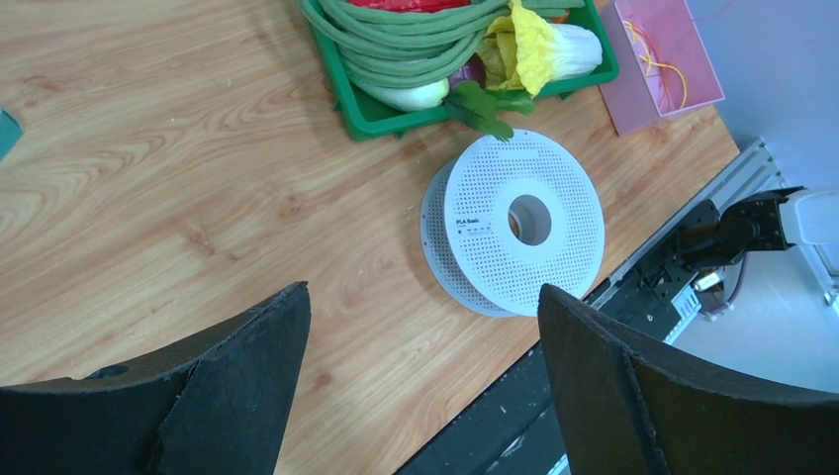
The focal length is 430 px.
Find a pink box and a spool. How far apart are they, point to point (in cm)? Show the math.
Pink box: pixel (639, 104), depth ~ 56.8 cm
Spool: pixel (505, 257), depth ~ 42.8 cm
Gap across the image ~ 28.7 cm
Depth gap = 56.8 - 42.8 = 14.0 cm
Total distance = sqrt(gap across the image**2 + depth gap**2) = sqrt(28.7**2 + 14.0**2) = 31.9 cm
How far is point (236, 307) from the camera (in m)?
0.39
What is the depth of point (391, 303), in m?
0.44
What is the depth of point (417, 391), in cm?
43.8
